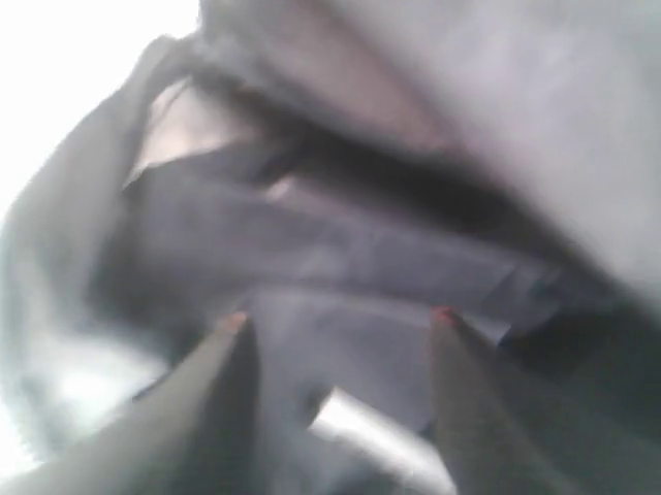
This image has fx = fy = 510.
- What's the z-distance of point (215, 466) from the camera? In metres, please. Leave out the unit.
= 0.077
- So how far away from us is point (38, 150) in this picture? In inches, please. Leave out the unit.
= 14.2
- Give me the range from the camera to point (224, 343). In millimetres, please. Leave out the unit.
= 99
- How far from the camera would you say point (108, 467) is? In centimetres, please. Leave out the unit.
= 6.4
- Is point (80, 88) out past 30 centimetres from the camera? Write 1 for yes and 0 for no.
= 1
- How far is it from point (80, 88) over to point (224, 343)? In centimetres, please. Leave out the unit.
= 36.9
